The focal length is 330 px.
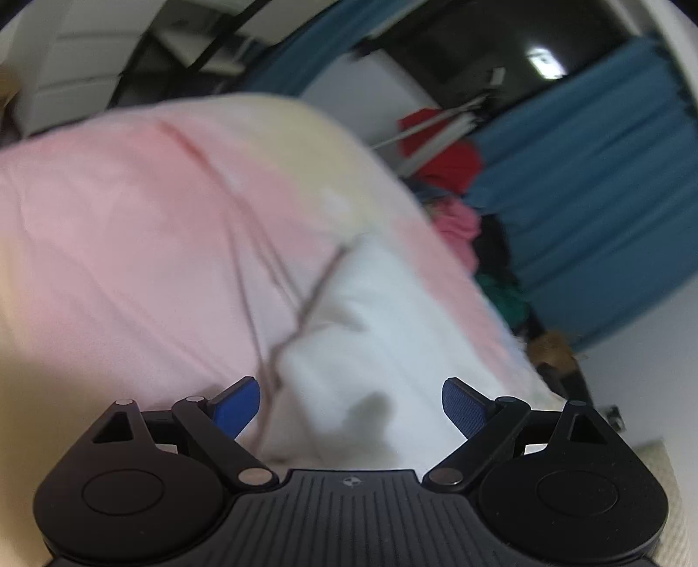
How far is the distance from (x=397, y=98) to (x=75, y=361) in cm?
183.0

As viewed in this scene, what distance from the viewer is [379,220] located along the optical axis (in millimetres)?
534

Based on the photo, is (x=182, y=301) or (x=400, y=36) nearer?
(x=182, y=301)

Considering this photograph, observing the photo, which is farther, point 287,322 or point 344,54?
point 344,54

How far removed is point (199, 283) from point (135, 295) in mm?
51

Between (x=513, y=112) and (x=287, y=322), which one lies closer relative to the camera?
(x=287, y=322)

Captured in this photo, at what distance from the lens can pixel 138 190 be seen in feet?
0.659

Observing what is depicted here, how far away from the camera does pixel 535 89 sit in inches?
47.16

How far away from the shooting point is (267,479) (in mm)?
61

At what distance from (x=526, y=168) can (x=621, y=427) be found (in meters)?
1.587

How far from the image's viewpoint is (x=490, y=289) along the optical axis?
4.855 ft

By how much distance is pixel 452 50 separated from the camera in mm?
1243

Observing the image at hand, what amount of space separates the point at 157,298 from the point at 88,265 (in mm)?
52

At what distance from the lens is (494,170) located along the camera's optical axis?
1.436 metres

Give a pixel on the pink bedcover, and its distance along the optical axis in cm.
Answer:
[130, 227], 18.3 cm

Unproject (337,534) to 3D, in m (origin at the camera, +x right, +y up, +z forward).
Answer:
(-0.003, -0.040, 0.046)

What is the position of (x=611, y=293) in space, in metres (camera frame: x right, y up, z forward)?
(1.588, 0.066, 1.545)

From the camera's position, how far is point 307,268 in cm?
31.3

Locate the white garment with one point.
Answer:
(374,340)
